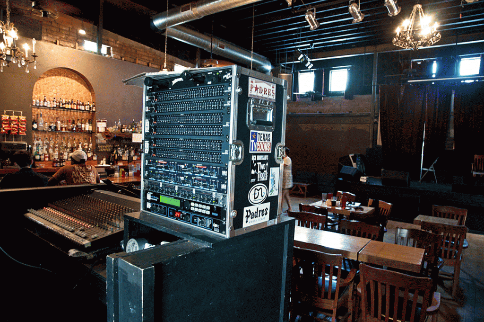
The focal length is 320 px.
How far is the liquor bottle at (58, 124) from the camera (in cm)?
612.9
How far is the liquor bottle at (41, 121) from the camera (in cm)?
591.8
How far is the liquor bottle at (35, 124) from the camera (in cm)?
579.3
